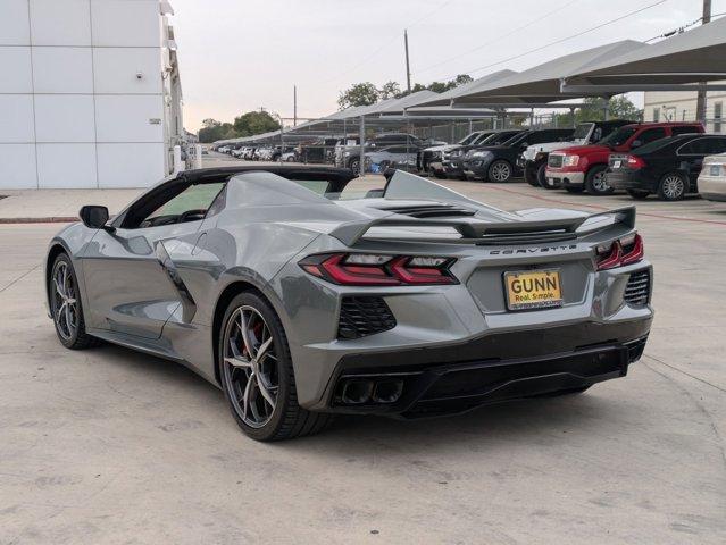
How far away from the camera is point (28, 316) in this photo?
7.42 metres

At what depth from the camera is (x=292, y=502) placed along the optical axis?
346 centimetres

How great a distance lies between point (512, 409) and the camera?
469cm

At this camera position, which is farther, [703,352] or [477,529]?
[703,352]

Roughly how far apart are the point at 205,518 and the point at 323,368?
2.55 feet

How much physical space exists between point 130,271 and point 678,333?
13.4ft

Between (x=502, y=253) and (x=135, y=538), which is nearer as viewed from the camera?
(x=135, y=538)

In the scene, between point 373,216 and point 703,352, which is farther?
point 703,352

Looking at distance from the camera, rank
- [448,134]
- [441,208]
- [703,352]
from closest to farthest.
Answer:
[441,208]
[703,352]
[448,134]

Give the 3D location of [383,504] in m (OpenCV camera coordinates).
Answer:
(0.08, 0.92, 3.43)

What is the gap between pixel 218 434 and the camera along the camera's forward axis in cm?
431

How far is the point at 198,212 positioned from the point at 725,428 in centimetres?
317

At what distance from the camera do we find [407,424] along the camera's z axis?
447cm

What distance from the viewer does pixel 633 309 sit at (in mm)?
4297

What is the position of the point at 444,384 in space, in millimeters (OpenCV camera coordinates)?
(351, 480, 3703)

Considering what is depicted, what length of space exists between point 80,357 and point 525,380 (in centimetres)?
341

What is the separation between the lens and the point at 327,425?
414 centimetres

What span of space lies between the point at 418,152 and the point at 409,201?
31.3 metres

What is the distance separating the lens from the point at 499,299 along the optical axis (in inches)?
150

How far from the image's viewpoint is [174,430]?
4.37 metres

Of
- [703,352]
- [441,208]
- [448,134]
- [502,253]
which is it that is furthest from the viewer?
[448,134]

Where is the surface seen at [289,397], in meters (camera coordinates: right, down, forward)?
(-0.33, 0.57, 3.90)

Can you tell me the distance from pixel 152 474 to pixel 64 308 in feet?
9.30
